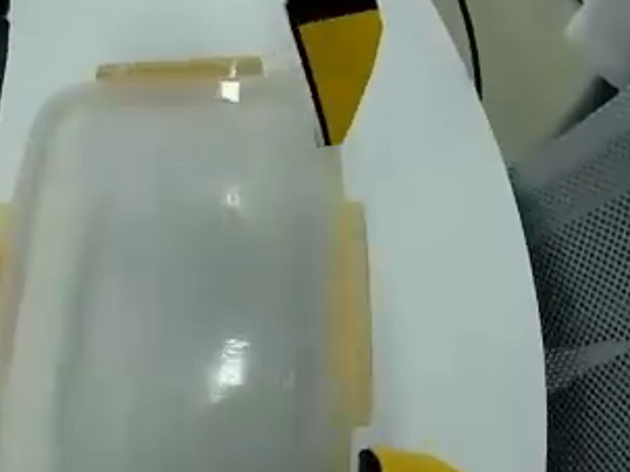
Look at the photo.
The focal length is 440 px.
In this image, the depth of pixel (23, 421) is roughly 0.150 m.
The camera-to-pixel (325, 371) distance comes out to 0.180 m.
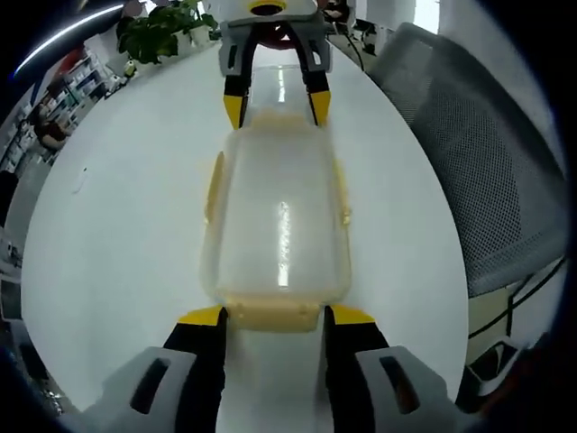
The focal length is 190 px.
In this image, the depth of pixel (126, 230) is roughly 0.158 m.
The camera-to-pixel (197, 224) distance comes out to 0.156 m.
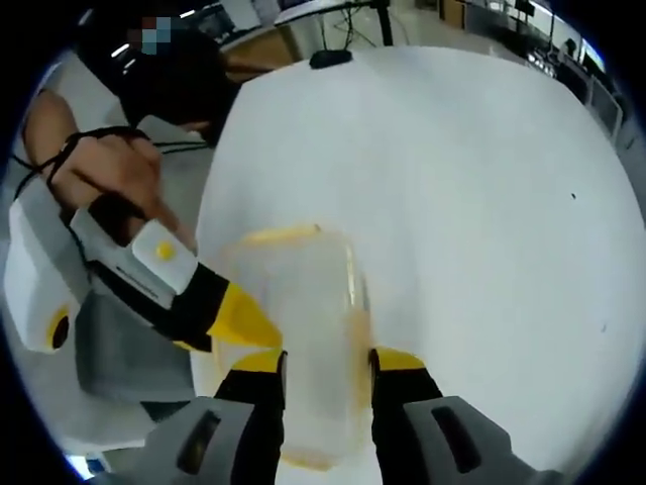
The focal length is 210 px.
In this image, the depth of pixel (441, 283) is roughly 0.178 m.
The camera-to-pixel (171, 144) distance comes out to 0.278 m.
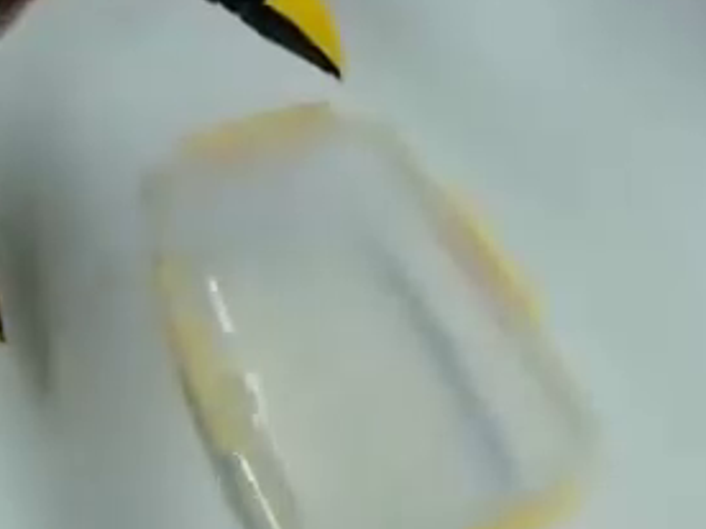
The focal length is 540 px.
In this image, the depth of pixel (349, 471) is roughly 0.207 m.
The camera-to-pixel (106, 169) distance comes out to 0.281 m.
